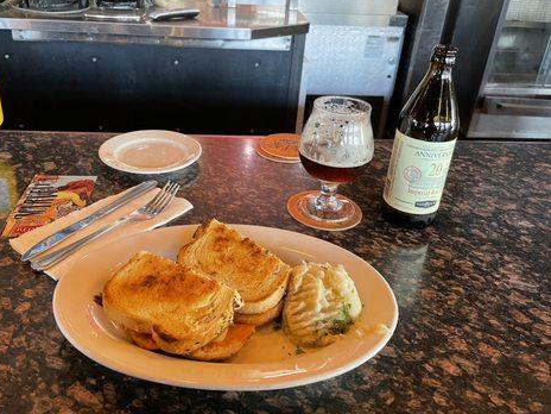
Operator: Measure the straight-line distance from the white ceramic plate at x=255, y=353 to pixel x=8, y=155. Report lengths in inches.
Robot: 19.9 in
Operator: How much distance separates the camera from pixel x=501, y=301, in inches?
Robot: 30.2 in
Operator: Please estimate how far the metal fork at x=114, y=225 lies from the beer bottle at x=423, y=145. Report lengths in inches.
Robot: 13.8 in
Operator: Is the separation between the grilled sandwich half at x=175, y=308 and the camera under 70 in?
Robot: yep
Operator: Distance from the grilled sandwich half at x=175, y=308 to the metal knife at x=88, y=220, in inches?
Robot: 8.9 in
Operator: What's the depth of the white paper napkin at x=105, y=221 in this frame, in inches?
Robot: 33.9 in
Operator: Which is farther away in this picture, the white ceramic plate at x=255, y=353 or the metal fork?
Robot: the metal fork
